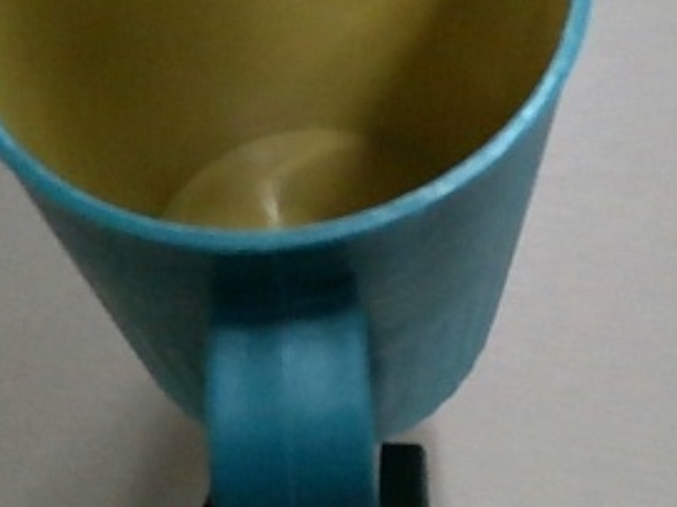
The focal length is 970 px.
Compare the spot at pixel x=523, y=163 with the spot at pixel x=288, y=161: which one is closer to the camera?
The spot at pixel x=523, y=163.
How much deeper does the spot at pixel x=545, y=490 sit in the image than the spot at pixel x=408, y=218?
134mm.
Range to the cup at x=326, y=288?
110mm.
